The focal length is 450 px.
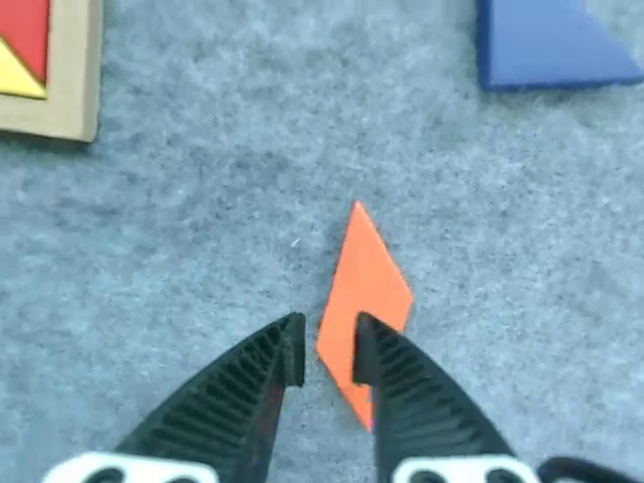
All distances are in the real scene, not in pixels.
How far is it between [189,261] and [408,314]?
7.3cm

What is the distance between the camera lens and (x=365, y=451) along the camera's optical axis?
15.7 centimetres

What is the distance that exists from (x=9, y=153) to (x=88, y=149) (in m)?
0.023

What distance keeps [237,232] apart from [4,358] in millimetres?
87

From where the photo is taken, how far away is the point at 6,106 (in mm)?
126

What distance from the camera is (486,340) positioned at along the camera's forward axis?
6.04 inches

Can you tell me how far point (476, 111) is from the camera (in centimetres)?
14.1

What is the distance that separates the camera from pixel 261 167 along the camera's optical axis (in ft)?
0.459

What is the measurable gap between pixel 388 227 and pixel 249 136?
0.171ft

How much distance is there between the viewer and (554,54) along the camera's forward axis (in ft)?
0.428

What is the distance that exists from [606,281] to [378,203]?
0.081m

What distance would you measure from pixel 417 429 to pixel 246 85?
4.14 inches

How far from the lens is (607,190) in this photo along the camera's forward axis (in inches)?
5.76

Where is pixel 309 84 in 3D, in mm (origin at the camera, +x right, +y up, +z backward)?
(-7, 48, -137)

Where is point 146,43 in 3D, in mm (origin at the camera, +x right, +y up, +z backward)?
(-55, 58, -133)

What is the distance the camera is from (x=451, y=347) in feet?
0.503

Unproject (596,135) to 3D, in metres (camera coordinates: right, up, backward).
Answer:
(0.082, 0.034, -0.143)

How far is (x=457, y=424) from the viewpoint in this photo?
0.086m
